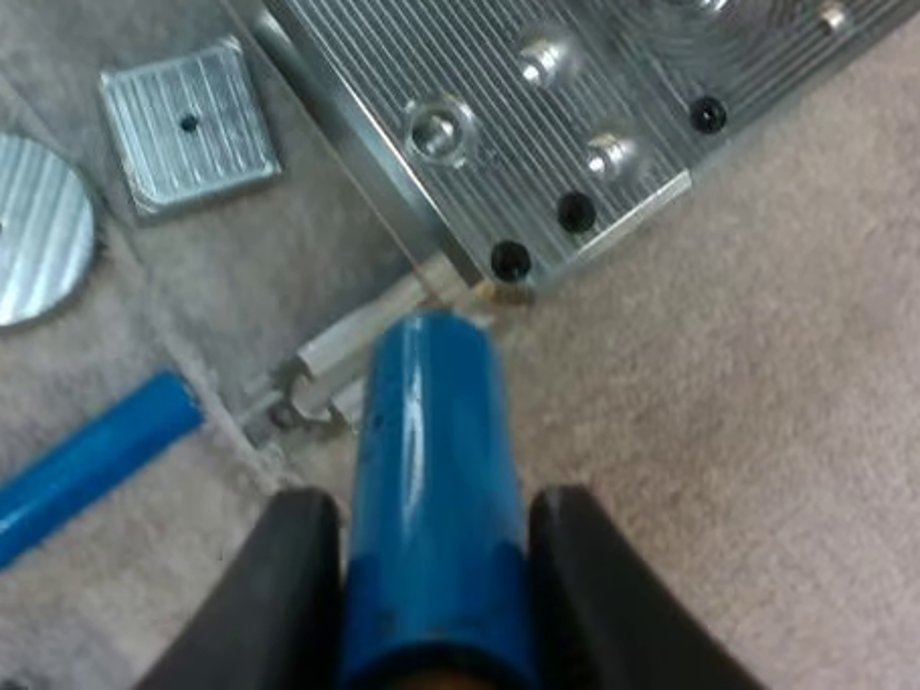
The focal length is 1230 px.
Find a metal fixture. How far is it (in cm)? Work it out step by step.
Location: (187, 124)
Endpoints: (118, 149), (257, 106)
Size in the image = √((257 - 118)² + (149 - 106)²) = 145 px
Real size ≈ 3.8 cm
Distance = focal length · real size / size in the image = 1230 · 3.8 / 145 = 32.2 cm
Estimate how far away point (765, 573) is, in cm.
36.3
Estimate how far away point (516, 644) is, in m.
0.091
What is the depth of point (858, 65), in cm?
39.9
